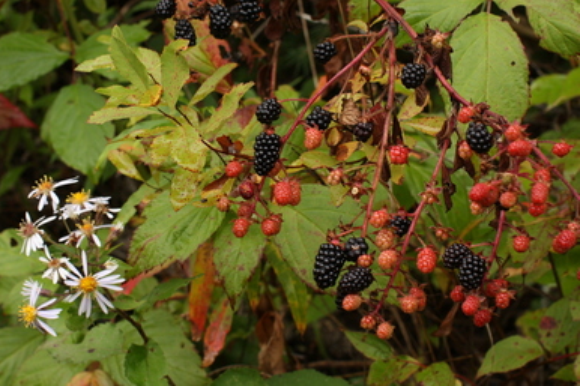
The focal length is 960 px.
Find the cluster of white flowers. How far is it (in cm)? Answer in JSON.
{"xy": [65, 265], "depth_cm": 47.1}
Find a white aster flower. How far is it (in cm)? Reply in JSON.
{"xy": [92, 287], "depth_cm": 45.5}
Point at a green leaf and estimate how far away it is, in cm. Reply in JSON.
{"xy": [490, 65], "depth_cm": 45.0}
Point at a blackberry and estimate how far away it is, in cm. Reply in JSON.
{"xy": [328, 265], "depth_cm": 40.4}
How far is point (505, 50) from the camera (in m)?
0.45
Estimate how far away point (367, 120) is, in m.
0.42
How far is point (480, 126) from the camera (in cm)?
39.4
